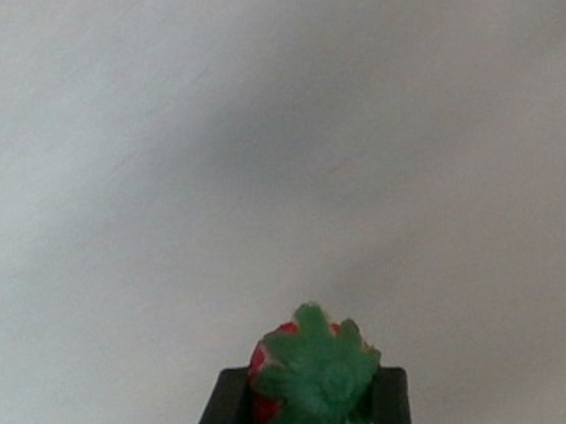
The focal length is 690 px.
| depth gap the point at column 172, row 126 vs the strawberry seen at column 314, row 384 (cm) | 14.3 |
| depth reading for the point at column 543, row 219 (cm) | 28.2 |
| estimated depth of the point at column 385, row 231 (cm) | 30.0 |
| estimated depth of the point at column 125, row 203 (cm) | 31.6 |
| the point at column 190, row 188 distance from lens (cm) | 30.6 |
| dist the point at column 133, row 240 to the point at column 385, row 231 (cm) | 11.6 |
